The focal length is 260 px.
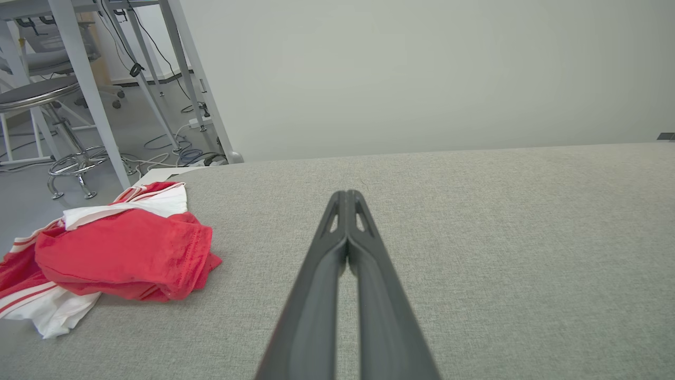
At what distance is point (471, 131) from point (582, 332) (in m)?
0.54

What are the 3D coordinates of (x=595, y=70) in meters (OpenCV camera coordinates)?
(0.565, -0.242, 0.528)

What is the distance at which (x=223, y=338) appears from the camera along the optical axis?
0.23m

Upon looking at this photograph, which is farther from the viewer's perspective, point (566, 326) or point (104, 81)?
point (104, 81)

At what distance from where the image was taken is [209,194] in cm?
40.9

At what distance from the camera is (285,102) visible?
663 millimetres

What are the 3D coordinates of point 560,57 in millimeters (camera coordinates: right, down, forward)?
(477, -265, 524)

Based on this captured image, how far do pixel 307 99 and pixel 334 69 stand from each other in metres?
0.10

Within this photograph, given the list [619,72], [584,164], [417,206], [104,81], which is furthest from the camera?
[104,81]

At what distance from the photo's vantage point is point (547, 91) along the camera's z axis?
569 millimetres

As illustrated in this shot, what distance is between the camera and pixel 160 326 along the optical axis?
24.0cm

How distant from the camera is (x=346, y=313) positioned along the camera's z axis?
0.23m

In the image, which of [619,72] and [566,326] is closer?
[566,326]

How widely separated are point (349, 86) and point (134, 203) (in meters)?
0.49

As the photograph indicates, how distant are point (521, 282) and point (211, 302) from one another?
30.3 centimetres

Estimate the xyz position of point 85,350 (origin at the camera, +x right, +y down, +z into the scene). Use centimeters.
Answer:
(-23.8, 16.1, 22.8)

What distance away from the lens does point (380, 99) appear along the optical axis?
628mm

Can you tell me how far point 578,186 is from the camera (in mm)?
341

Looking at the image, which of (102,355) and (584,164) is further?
(584,164)

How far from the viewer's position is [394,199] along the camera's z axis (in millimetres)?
347

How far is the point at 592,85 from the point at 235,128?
0.88 m

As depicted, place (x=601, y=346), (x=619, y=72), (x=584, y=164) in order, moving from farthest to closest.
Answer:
(x=619, y=72), (x=584, y=164), (x=601, y=346)

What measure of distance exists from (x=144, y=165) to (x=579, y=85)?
166.2 centimetres
